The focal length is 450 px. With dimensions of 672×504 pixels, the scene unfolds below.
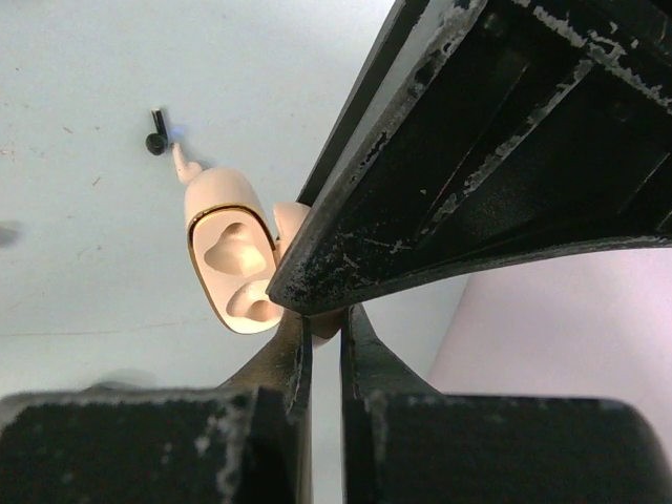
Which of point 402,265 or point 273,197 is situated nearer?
point 402,265

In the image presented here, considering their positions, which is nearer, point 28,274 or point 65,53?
point 65,53

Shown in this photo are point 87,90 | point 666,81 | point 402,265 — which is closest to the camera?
point 666,81

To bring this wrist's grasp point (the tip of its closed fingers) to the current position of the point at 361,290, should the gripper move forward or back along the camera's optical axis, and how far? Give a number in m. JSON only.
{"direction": "back", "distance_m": 0.039}

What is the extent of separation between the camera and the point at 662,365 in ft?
1.428

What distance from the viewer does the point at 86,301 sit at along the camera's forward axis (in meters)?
0.336

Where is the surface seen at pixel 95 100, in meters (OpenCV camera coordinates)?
(-0.159, -0.100, 0.293)

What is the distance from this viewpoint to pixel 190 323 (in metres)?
0.393

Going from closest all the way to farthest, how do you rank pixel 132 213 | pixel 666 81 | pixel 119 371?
pixel 666 81
pixel 132 213
pixel 119 371

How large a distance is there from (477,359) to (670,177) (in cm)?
52.3

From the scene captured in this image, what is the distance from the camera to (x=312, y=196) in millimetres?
130

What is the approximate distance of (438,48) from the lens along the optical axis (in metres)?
0.073

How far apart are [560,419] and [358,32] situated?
15.87 inches

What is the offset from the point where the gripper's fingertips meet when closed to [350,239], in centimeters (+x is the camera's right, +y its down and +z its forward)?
(0.6, -2.0, -4.7)

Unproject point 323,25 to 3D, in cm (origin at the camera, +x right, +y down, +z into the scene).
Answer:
(-1.0, -18.3, 36.4)

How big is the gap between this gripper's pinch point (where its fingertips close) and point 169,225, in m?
0.242

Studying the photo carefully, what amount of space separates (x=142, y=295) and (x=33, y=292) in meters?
0.074

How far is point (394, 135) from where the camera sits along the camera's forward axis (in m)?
0.086

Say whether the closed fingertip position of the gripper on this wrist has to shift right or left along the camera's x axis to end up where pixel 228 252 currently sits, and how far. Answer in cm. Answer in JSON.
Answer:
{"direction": "left", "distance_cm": 2.7}

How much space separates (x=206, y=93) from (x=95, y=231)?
0.422ft

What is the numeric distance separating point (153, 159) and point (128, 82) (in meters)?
0.054

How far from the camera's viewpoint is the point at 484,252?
0.105m

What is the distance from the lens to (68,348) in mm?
340

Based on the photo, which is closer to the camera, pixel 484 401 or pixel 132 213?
pixel 484 401

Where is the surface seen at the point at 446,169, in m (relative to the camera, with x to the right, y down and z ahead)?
(0.023, -0.017, 0.092)

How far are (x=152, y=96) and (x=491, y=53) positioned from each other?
0.288 meters

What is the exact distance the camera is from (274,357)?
9.1 centimetres
